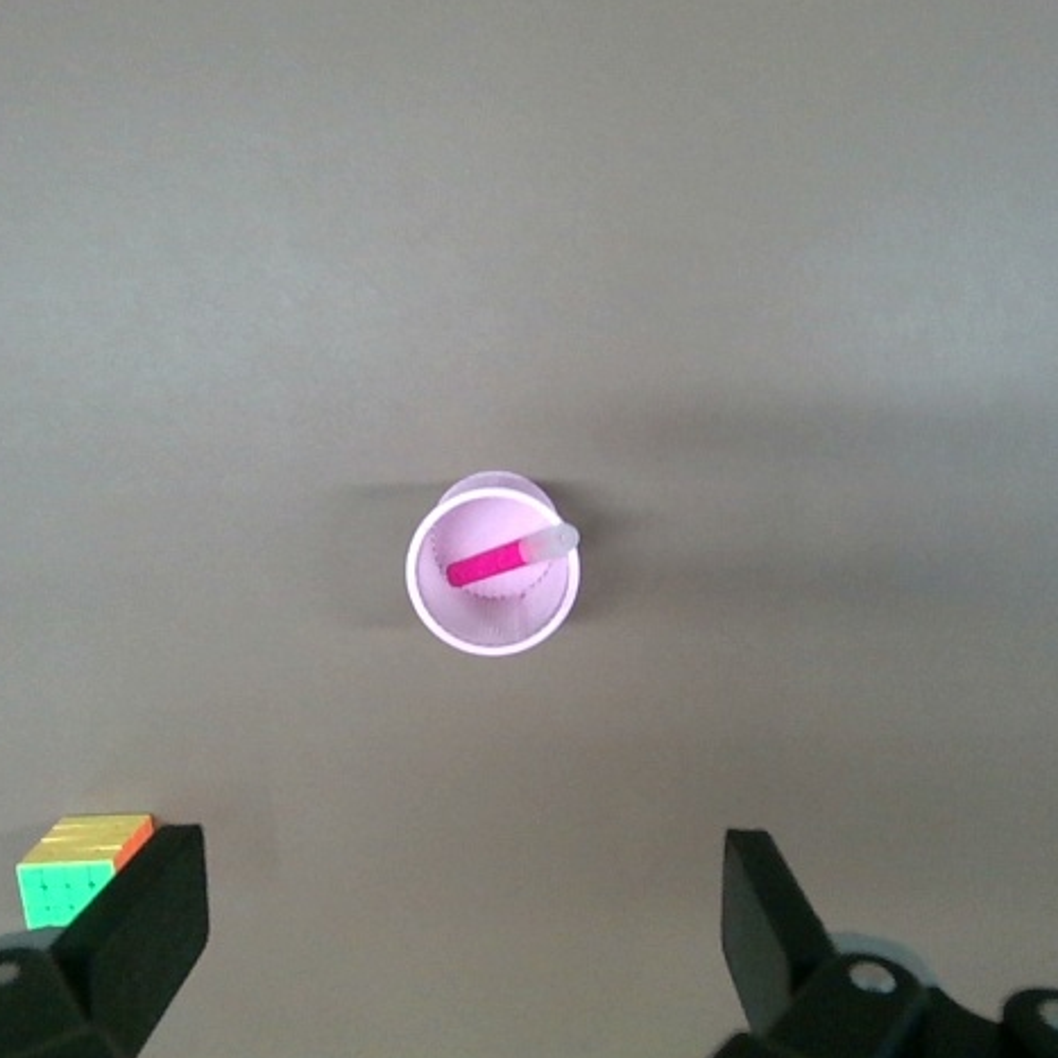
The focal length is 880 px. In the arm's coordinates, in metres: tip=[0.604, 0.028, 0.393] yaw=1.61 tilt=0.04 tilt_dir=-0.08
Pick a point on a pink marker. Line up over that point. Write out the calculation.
Pink marker: pixel (547, 544)
Spot straight below the gripper: (505, 576)
Error right in the image: about 0.022 m
Error up in the image: about 0.024 m
Image right, in the arm's axes = (cos(yaw), sin(yaw)) = (cos(1.61), sin(1.61)) = (-0.039, 0.999)
Image up, in the arm's axes = (-sin(yaw), cos(yaw)) = (-0.999, -0.039)
Move = error right * image right + error up * image up = 0.022 * (-0.039, 0.999) + 0.024 * (-0.999, -0.039) = (-0.025, 0.021) m
Goal = tip + move = (0.604, 0.028) + (-0.025, 0.021) = (0.579, 0.049) m
Length of the move = sqrt((-0.025)^2 + 0.021^2) = 0.033 m
Lined up before moving (within 0.02 m)? 0.033 >= 0.02, so no
